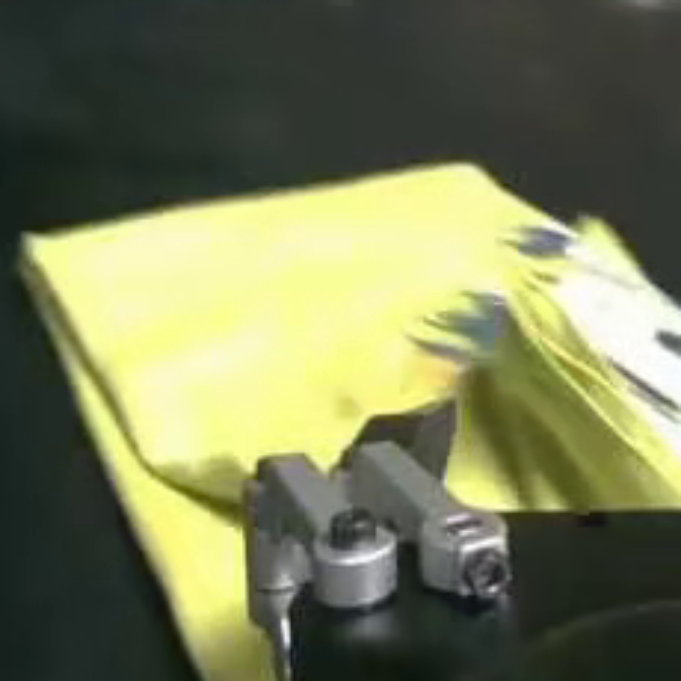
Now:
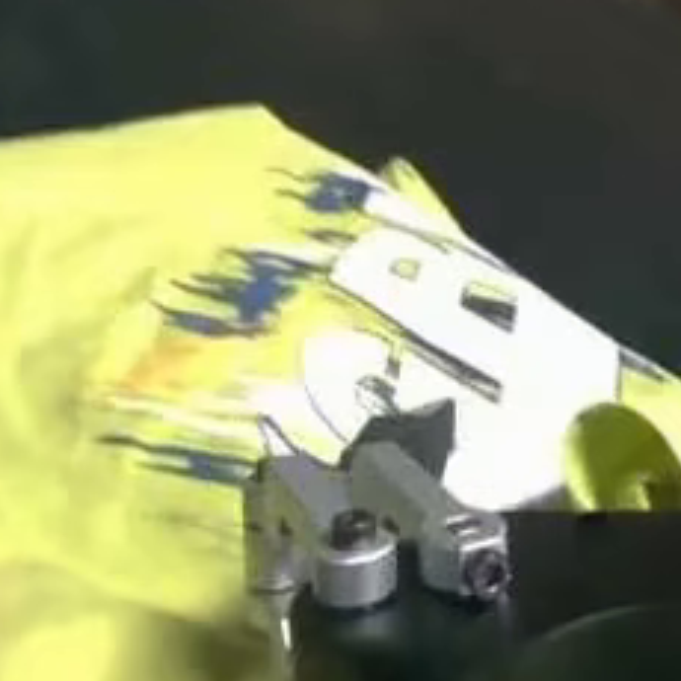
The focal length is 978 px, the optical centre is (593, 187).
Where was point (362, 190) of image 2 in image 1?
[563, 241]
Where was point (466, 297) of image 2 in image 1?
[656, 333]
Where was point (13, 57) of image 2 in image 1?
[267, 114]
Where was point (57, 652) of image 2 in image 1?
hidden
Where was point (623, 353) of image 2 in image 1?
out of view
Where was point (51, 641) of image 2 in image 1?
hidden
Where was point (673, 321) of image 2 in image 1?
out of view
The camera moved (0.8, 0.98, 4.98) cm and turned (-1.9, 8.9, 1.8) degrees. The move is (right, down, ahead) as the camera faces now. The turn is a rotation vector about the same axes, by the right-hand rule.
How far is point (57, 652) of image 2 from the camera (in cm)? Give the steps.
Same point in image 1: hidden, so can't triangulate
Depth: about 17.2 cm
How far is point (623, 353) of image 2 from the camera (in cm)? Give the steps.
Same point in image 1: out of view, so can't triangulate
Depth: about 25.9 cm
